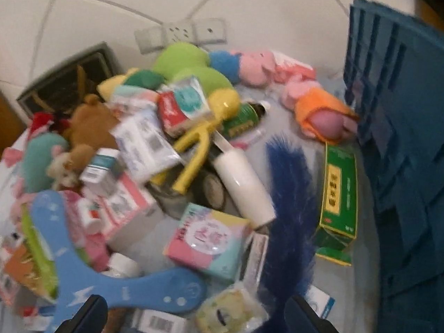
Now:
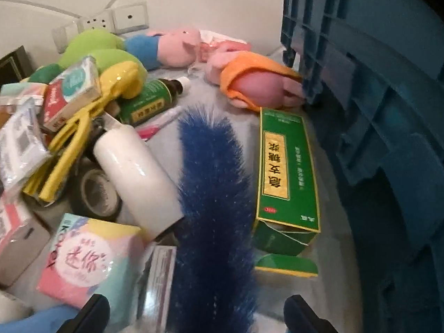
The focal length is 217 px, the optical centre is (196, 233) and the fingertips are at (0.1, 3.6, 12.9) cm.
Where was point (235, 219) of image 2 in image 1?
[306, 224]
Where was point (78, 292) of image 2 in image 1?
[205, 257]
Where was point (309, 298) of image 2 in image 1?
[344, 281]
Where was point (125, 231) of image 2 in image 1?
[240, 221]
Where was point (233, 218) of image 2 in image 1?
[305, 222]
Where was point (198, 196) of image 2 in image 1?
[284, 205]
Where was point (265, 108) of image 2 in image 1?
[329, 143]
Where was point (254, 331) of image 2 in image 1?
[309, 295]
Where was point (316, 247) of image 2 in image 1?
[352, 247]
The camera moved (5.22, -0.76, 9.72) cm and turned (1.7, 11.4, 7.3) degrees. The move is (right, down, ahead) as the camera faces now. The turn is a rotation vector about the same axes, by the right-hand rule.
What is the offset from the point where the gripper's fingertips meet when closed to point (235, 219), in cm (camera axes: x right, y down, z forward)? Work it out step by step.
In image 1: (306, 224)
Lens distortion: too large to triangulate
Estimated depth ≈ 16.4 cm
Right of the camera = (x − centre x) × depth ÷ focal length = (235 − 196) × 16.4 ÷ 217 = 2.9 cm
Down from the camera = (y − centre y) × depth ÷ focal length = (219 − 233) × 16.4 ÷ 217 = -1.1 cm
From the fingertips = (right, down, depth) − fingertips = (2.9, -1.1, 16.4) − (0.1, 3.6, 12.9) = (2.8, -4.7, 3.5) cm
Between the fingers? no
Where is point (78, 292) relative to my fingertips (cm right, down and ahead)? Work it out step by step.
In image 1: (205, 257)
Lens distortion: too large to triangulate
Estimated depth ≈ 13.7 cm
Right of the camera ≈ -8.6 cm
Down from the camera ≈ 4.3 cm
From the fingertips = (right, down, depth) − fingertips = (-8.6, 4.3, 13.7) − (0.1, 3.6, 12.9) = (-8.7, 0.7, 0.8) cm
Between the fingers? no
